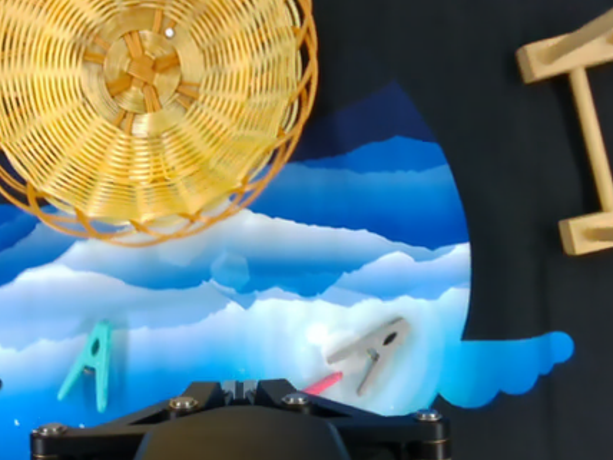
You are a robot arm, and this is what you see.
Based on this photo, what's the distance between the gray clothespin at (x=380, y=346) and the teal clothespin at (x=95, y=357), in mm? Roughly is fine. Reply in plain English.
In the real scene, the gray clothespin at (x=380, y=346) and the teal clothespin at (x=95, y=357) are separated by 181 mm, point to point.
